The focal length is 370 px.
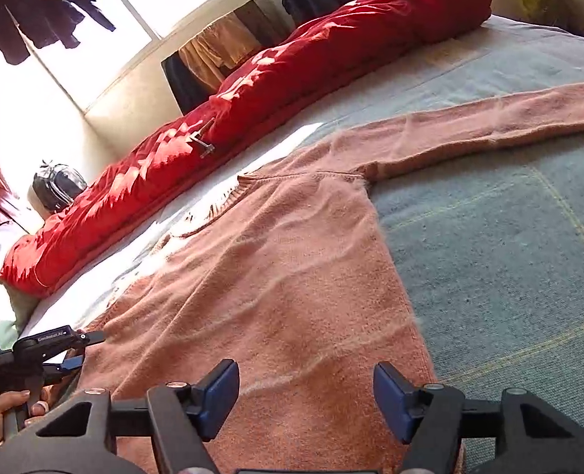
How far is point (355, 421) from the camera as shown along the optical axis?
7.66 inches

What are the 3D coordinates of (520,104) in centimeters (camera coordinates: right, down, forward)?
(24.2, -15.2, 33.4)

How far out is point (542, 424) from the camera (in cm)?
6.5

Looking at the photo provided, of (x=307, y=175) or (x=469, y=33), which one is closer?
(x=307, y=175)

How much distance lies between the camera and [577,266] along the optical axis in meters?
0.185

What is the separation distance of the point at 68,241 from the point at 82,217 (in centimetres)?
9.1

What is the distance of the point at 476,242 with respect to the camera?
24.8 cm

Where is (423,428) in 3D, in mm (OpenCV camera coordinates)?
(29, 41, 70)

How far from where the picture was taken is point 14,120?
1.789 m

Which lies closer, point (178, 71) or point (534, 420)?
point (534, 420)

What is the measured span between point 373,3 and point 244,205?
0.569 m

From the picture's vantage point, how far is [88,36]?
80.88 inches

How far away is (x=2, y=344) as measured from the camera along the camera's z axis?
1.000 m

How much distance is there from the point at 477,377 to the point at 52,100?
2972mm

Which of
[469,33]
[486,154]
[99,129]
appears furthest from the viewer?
[99,129]

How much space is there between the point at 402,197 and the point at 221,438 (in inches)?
10.02

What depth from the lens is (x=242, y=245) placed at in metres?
0.401
